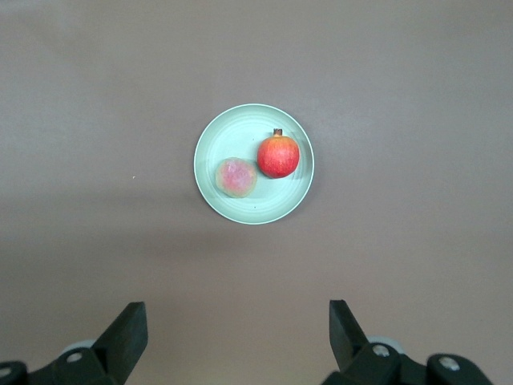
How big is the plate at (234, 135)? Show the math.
True span ≈ 22.8 cm
Opposite edges: (254, 103), (254, 224)
Apparent span = 224 - 103 = 121 px
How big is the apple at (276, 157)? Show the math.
True span ≈ 7.9 cm
Opposite edges: (263, 172), (293, 140)
Apparent span = sqrt((293 - 263)^2 + (172 - 140)^2) = 44 px
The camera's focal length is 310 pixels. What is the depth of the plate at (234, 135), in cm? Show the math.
Distance from the camera = focal length * true span / apparent span = 310 * 22.8 / 121 = 58.4 cm
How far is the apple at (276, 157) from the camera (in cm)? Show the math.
Distance from the camera = focal length * true span / apparent span = 310 * 7.9 / 44 = 55.7 cm
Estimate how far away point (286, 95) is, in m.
0.590
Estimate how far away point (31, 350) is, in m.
0.646
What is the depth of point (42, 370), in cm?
10.6
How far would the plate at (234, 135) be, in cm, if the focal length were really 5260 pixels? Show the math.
Distance from the camera = focal length * true span / apparent span = 5260 * 22.8 / 121 = 991.1 cm
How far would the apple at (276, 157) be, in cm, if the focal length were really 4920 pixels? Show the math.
Distance from the camera = focal length * true span / apparent span = 4920 * 7.9 / 44 = 883.4 cm
